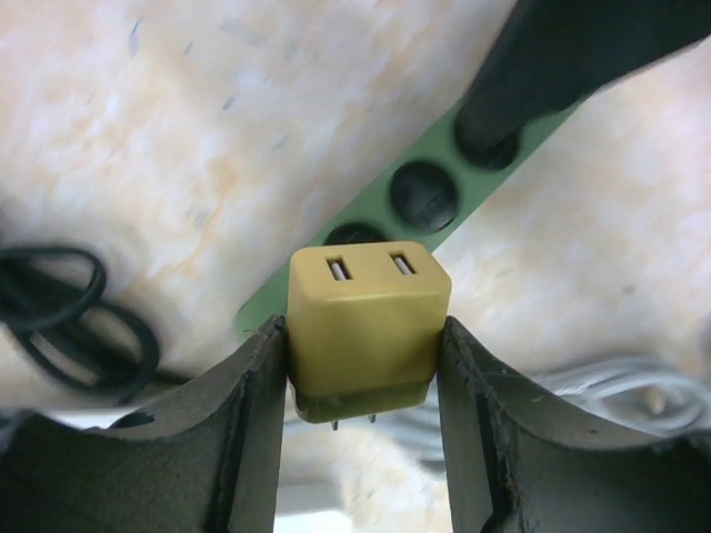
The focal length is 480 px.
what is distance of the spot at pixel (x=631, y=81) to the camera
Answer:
27.9 centimeters
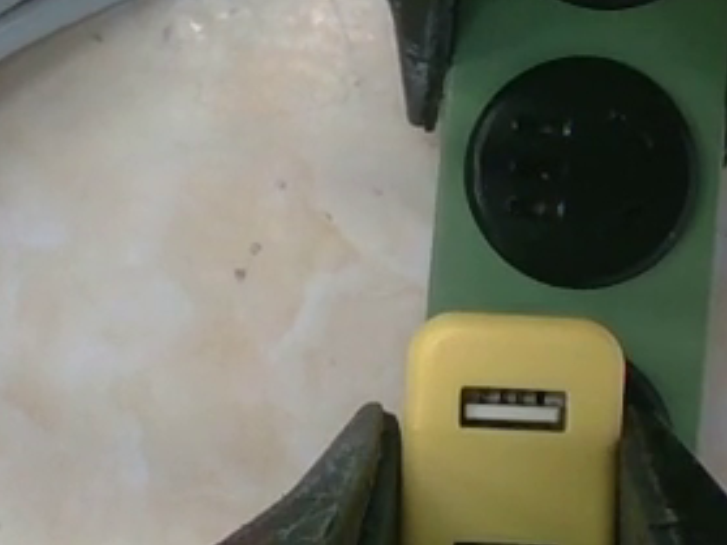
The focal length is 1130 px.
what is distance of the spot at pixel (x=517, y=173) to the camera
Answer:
17.4 centimeters
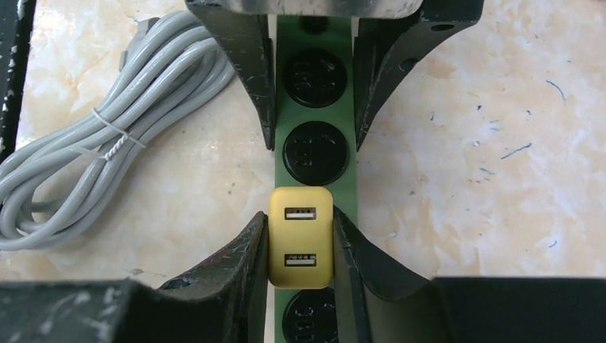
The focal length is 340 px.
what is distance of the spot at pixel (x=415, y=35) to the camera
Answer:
12.1 centimeters
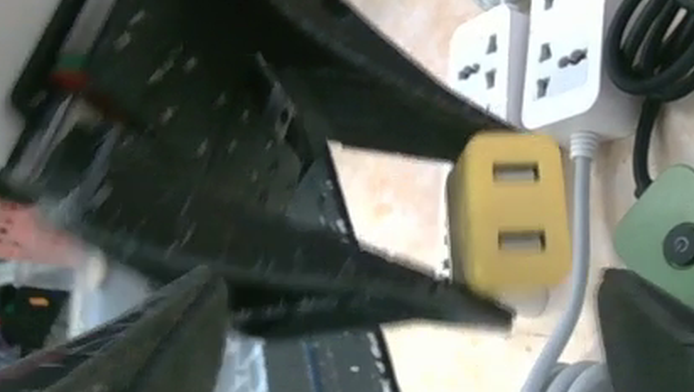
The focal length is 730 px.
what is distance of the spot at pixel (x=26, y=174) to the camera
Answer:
15.6 centimeters
